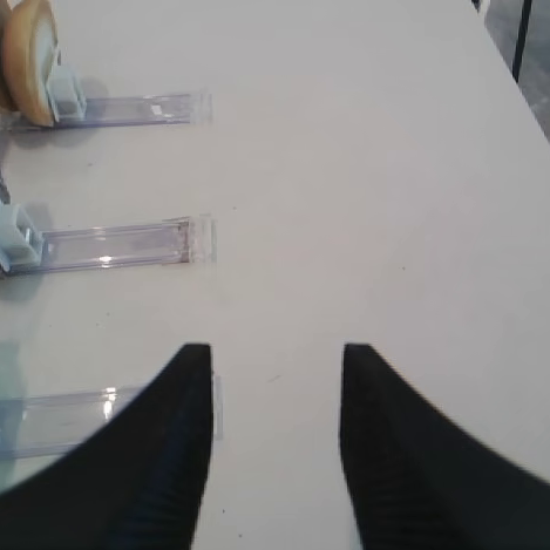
[INFO] the bun seen at (x=31, y=35) lateral displacement relative to the gripper: left 17.3 centimeters
[INFO] fingertip approach offset of the bun seen at (x=31, y=35): 34.0 centimeters
